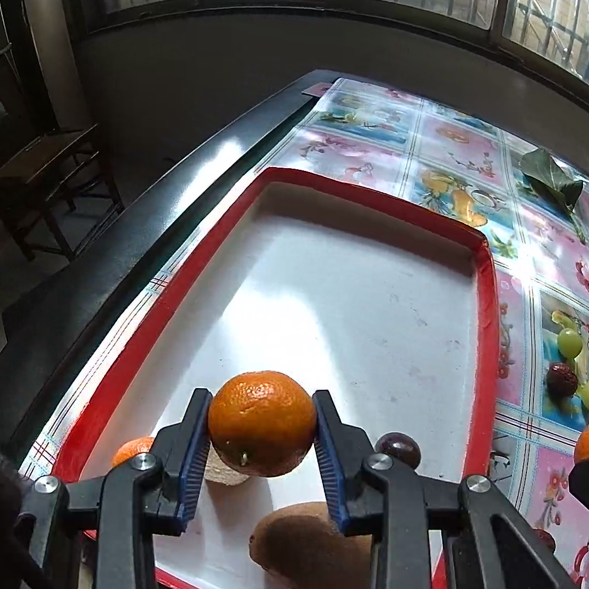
- If the image were flipped top-to-bottom, would the dark plum @ (399,448) lie to the left or right of the orange @ (262,423)?
- Right
- Measured horizontally, which side edge of the photo is a longer distance from the red-rimmed tray @ (490,325): right or left?
- Left
- In the camera's view, which way would the dark plum @ (399,448) need to slide to line up with the kiwi @ (310,551): left or right?
- Left
- Suppose a lens blur is added that grows stronger with distance from the camera. Which of the orange @ (262,423) or the dark plum @ (399,448) would be more blurred?
- The dark plum
